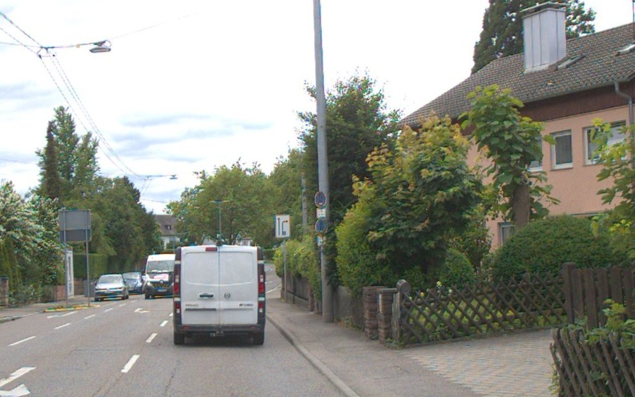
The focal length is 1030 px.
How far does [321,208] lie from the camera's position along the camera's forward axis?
26.3 meters

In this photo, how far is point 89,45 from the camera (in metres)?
26.4

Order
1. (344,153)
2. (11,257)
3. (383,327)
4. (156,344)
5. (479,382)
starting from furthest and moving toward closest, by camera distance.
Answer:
(11,257), (344,153), (156,344), (383,327), (479,382)

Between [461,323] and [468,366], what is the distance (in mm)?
3136

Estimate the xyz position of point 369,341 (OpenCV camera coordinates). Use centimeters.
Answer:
(102, 266, 2021)

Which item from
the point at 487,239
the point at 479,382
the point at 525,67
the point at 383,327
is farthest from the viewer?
the point at 525,67

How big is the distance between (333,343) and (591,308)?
11163 mm

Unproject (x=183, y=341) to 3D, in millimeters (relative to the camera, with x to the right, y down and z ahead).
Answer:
(-2641, 2691, 20091)

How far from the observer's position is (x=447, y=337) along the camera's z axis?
58.3 feet

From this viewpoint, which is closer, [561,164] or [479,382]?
[479,382]

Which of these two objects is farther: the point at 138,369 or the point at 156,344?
the point at 156,344

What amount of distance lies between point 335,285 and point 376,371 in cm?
1161

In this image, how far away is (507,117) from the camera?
29.7 m

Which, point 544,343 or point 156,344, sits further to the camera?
point 156,344

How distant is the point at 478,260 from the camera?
32.7 m

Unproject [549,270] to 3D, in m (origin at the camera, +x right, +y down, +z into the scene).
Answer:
(4.59, 1.39, 20.84)

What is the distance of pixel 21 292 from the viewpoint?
149ft

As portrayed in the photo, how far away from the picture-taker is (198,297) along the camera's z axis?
19555mm

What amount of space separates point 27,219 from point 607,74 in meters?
27.7

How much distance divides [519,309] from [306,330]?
692 centimetres

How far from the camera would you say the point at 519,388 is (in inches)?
476

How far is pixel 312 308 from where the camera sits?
107 ft

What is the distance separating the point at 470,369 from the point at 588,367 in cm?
542
